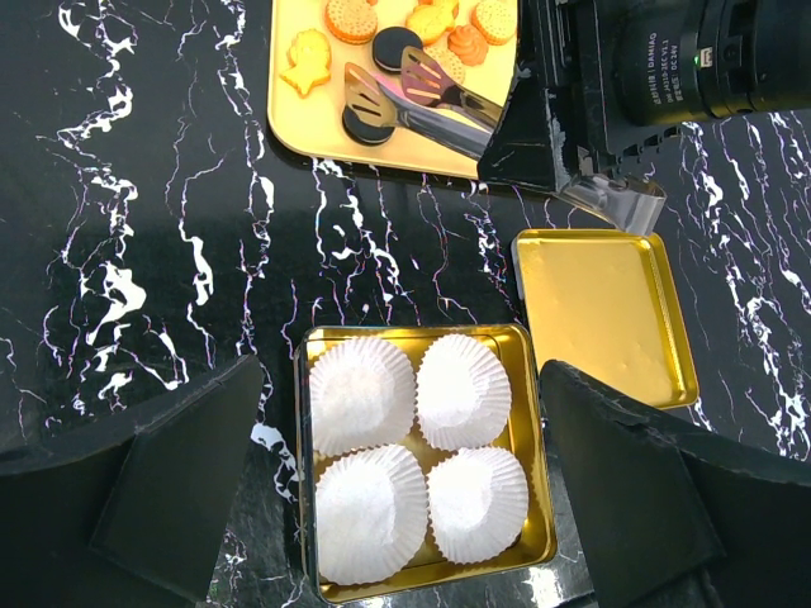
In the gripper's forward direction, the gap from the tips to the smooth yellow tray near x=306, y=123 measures 30 cm.
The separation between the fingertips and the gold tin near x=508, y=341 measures 25 cm.
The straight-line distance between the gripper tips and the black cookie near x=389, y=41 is 40 cm.
